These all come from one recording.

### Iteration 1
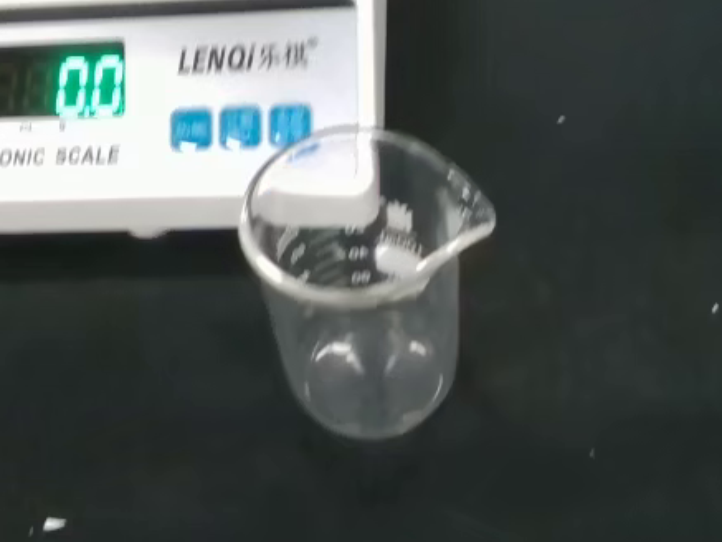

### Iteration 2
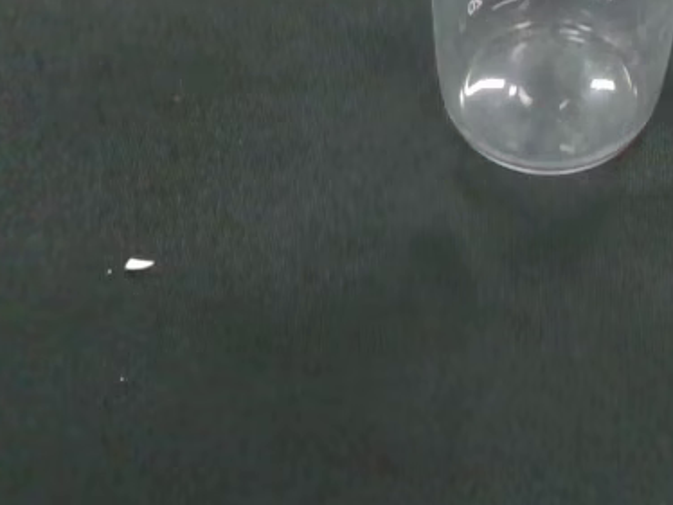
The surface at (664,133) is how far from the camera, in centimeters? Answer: 24.2
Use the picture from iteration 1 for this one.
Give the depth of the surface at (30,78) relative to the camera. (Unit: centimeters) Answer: 32.6
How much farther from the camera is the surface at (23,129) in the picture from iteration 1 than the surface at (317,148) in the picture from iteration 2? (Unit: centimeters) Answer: 7.2
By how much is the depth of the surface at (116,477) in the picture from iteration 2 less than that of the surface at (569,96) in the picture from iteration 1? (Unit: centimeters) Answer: 14.1
